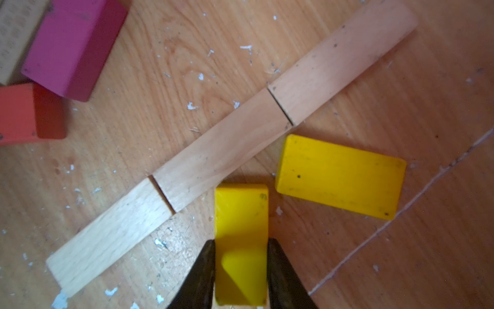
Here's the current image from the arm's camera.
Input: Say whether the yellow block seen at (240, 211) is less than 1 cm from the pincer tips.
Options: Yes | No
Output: No
